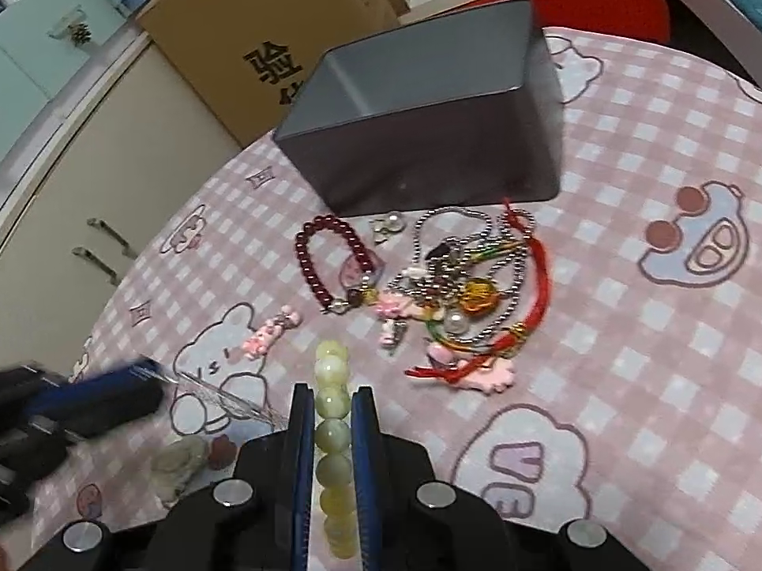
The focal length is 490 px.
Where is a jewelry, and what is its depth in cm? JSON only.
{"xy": [323, 223], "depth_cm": 30.3}
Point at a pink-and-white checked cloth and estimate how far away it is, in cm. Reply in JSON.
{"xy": [735, 386], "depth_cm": 13.0}
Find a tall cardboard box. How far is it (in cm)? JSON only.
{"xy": [249, 23], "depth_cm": 93.2}
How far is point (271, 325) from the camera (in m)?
0.273
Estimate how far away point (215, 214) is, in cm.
39.2
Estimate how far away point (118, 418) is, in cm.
16.6
